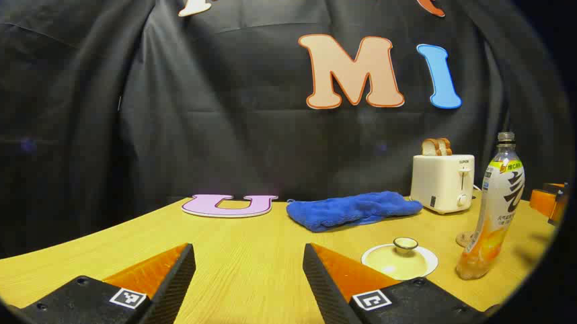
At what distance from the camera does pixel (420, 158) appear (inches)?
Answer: 25.9 in
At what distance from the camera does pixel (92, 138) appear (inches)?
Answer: 22.5 in
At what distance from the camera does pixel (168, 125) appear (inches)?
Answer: 30.9 in
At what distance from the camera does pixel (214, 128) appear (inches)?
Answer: 32.4 in
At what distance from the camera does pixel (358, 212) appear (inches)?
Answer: 19.8 in
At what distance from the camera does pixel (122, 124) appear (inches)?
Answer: 28.0 in
